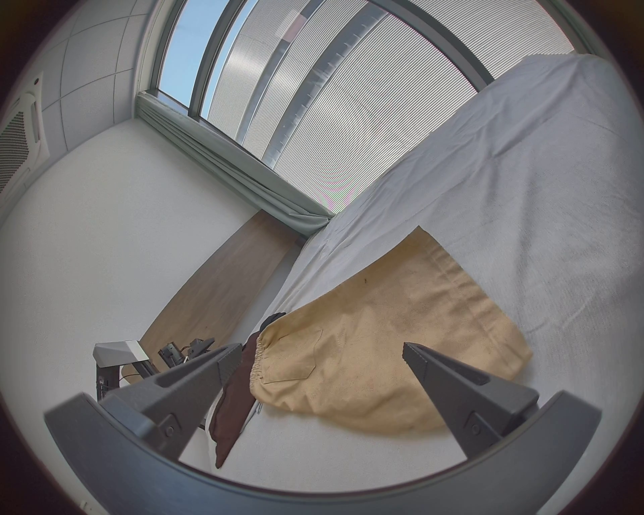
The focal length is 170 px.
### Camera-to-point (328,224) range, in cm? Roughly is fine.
Close to 120 cm.

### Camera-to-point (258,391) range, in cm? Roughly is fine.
Close to 30 cm.

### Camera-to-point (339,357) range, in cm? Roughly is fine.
Close to 24 cm.

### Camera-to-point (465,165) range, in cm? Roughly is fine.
Close to 28 cm.

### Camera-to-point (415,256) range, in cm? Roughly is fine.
Close to 25 cm.

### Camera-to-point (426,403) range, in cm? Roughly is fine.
Close to 10 cm.

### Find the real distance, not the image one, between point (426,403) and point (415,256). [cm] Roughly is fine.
Around 20 cm, point to point.

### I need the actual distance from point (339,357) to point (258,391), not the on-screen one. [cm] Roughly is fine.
Around 21 cm, point to point.

